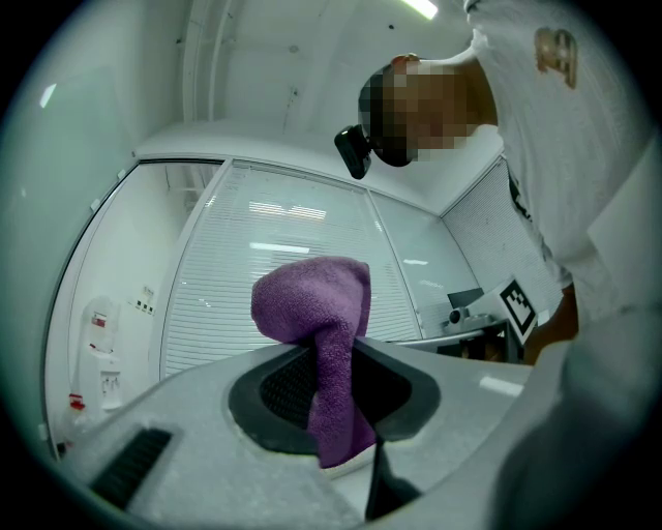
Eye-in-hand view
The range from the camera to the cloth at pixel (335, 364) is 78 millimeters.
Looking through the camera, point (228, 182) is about 880 millimeters away.
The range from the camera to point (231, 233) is 715 millimeters.
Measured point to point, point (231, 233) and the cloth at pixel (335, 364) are 845 millimeters apart.
